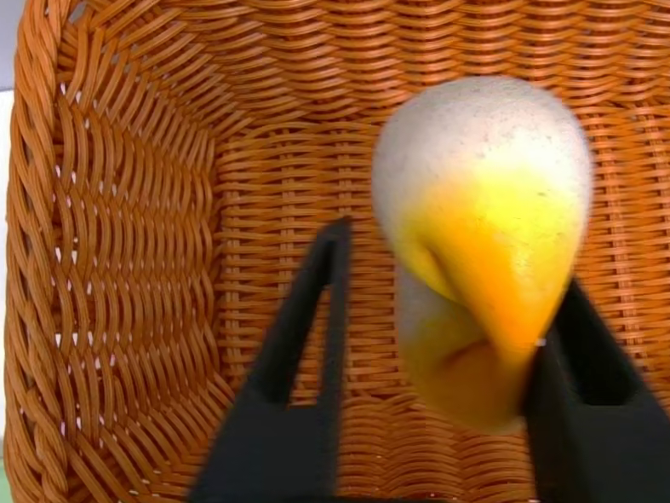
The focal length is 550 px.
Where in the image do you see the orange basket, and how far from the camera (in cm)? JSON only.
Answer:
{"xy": [36, 287], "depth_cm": 16.2}

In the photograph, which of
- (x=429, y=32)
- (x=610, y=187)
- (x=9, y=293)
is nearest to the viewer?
(x=9, y=293)

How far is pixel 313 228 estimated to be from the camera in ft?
0.79

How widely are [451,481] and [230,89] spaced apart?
173mm

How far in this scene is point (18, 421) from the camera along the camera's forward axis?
0.512 ft

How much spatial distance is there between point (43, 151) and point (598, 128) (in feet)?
0.70

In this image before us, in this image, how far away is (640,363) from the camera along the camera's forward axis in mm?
215

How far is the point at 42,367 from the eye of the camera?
16.0 centimetres

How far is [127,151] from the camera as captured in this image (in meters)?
0.20

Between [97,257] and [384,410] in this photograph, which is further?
[384,410]

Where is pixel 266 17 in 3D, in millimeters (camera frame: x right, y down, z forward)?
(-25, -86, 205)

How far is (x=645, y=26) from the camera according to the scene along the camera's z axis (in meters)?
0.20

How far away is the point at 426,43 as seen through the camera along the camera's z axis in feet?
0.69

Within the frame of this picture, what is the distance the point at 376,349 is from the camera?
228 millimetres

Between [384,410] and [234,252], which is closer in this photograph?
[384,410]

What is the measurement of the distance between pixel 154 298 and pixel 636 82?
0.21 metres

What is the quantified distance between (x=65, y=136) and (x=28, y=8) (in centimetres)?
4.7

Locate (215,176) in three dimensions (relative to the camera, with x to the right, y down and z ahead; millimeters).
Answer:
(-52, -33, 247)
